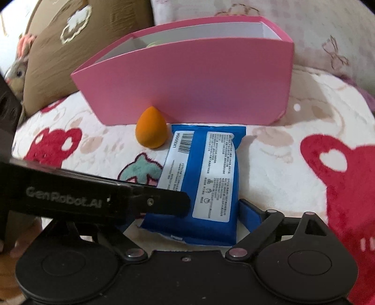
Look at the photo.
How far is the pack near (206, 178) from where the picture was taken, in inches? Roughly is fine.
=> Approximately 6 in.
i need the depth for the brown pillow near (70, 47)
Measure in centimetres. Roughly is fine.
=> Approximately 33 cm.
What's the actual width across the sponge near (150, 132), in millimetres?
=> Approximately 43 mm.
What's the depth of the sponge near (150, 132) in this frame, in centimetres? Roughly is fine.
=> Approximately 20 cm.
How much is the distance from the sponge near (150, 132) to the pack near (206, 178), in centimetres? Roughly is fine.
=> Approximately 9 cm.
